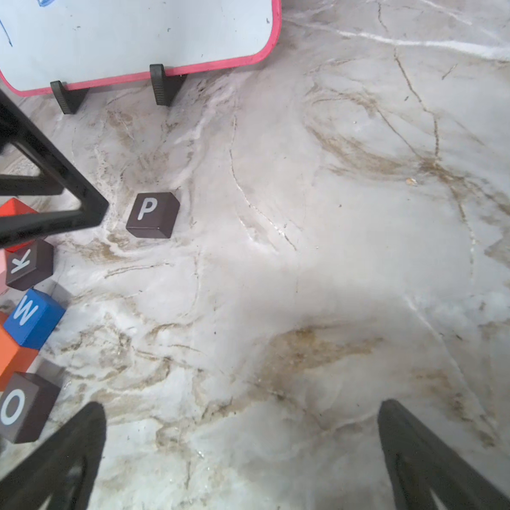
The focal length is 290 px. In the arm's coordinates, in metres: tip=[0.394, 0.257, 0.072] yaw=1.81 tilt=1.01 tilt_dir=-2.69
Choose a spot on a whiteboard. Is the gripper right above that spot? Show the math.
Whiteboard: at (85, 43)
Where the gripper would land: (279, 420)
Gap right in the image ≈ -0.159 m
Gap up in the image ≈ 0.297 m
Image right, in the arm's axes = (cos(yaw), sin(yaw)) = (cos(1.81), sin(1.81)) = (-0.237, 0.972)
Image up, in the arm's axes = (-sin(yaw), cos(yaw)) = (-0.972, -0.237)
Move = gap right × image right + gap up × image up = -0.159 × (-0.237, 0.972) + 0.297 × (-0.972, -0.237) = (-0.251, -0.225) m
New position = tip + move = (0.394, 0.257) + (-0.251, -0.225) = (0.143, 0.032) m
Distance to move = √((-0.251)² + (-0.225)²) = 0.337 m
Lined up (within 0.02 m)? 0.337 ≥ 0.02, so no
